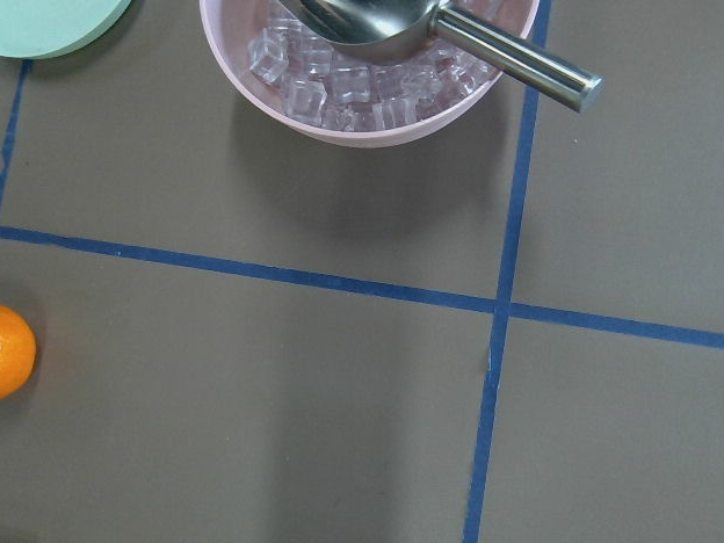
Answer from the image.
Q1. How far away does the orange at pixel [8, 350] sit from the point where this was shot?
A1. 378 millimeters

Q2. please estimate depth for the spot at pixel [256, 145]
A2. 409 millimeters

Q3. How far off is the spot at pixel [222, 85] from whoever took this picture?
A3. 418 millimeters

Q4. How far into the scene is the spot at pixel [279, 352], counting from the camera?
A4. 392 millimeters

